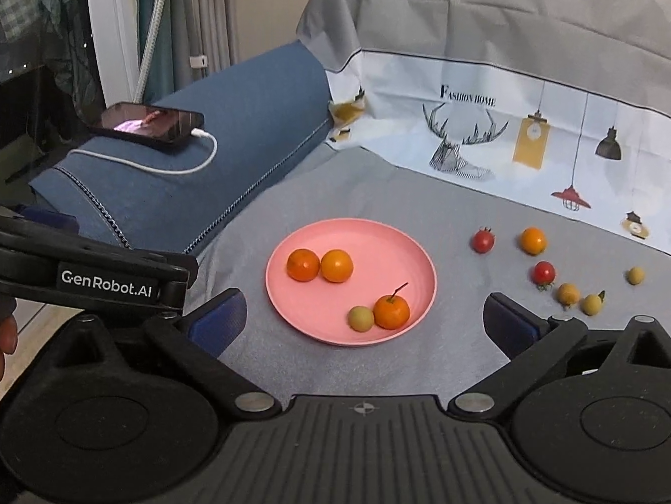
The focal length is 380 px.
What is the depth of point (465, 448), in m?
0.046
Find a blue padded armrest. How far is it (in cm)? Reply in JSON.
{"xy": [229, 150], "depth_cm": 47.4}
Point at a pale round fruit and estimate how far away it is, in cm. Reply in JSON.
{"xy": [360, 317], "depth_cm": 38.6}
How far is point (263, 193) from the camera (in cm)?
54.1
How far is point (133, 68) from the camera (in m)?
0.970
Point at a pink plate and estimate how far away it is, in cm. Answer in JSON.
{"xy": [369, 238], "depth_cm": 50.2}
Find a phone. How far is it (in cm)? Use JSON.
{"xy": [152, 123], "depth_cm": 40.5}
